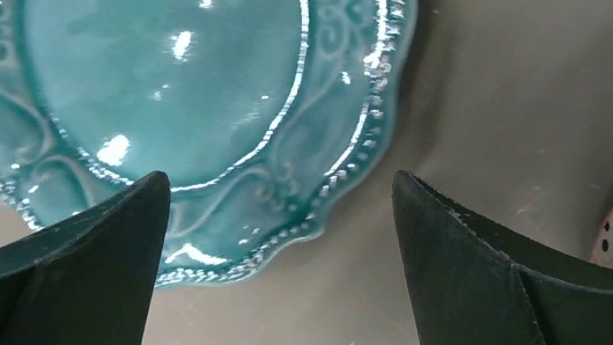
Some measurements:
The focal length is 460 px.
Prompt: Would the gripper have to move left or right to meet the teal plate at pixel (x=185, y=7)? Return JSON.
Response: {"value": "left"}

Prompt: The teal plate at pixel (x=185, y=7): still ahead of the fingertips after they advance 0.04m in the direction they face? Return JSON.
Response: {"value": true}

